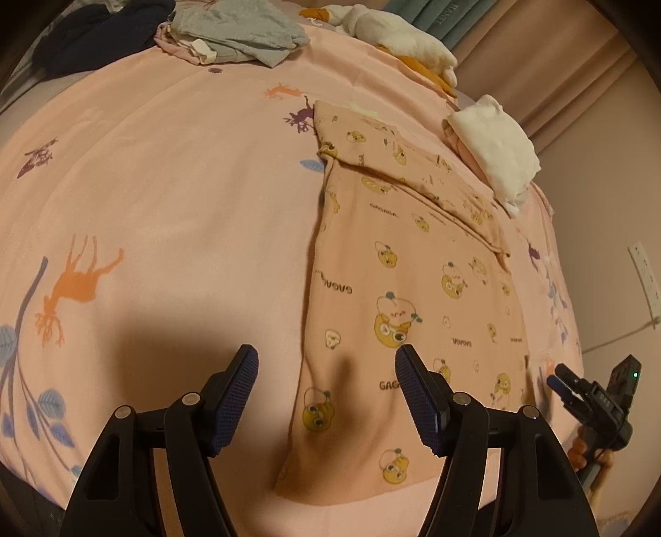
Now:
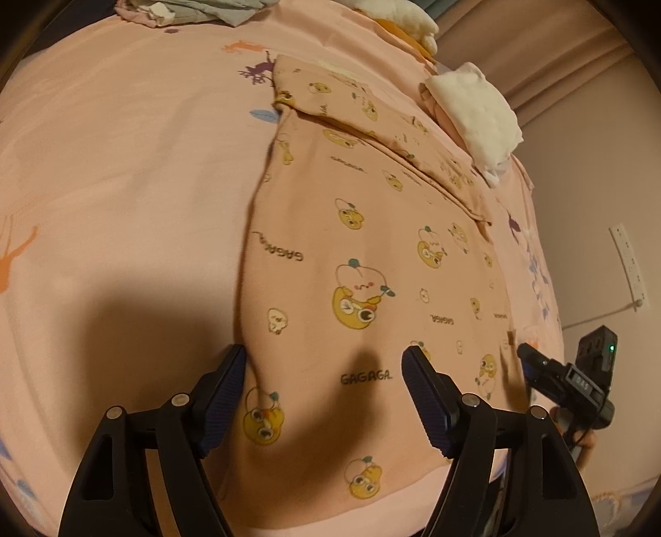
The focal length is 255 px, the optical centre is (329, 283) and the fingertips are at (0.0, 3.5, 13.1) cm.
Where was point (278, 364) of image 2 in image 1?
[331, 371]
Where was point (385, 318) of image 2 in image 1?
[414, 339]
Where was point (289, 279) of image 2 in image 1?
[342, 308]
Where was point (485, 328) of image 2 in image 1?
[501, 350]
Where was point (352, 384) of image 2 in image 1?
[388, 389]
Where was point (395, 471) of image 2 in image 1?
[419, 464]
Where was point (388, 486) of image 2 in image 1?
[413, 476]
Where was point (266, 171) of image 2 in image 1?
[321, 221]
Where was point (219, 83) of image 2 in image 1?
[268, 132]
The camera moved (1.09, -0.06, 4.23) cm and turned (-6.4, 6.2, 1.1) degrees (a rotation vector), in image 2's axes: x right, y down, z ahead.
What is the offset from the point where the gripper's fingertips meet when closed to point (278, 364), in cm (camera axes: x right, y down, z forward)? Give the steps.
Match in image 1: (331, 371)
Lens distortion: too large to triangulate
Estimated depth ≈ 11.4 cm
Right of the camera ≈ -2.4 cm
Down from the camera ≈ 3.8 cm
From the fingertips = (right, down, depth) - fingertips = (-2.4, 3.8, 11.4) - (0.0, 3.5, 13.1) = (-2.4, 0.3, -1.7) cm
Would closing now pinch that exact spot? maybe
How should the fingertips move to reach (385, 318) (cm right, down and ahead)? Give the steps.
Match in image 1: (414, 339)
Lens distortion: too large to triangulate
Estimated depth ≈ 16.2 cm
Right of the camera = (x - centre x) × depth / focal length = (385 - 329) × 16.2 / 255 = 3.6 cm
Down from the camera = (y - centre y) × depth / focal length = (318 - 283) × 16.2 / 255 = 2.2 cm
From the fingertips = (right, down, depth) - fingertips = (3.6, 2.2, 16.2) - (0.0, 3.5, 13.1) = (3.6, -1.3, 3.1) cm
Would closing now pinch that exact spot? no
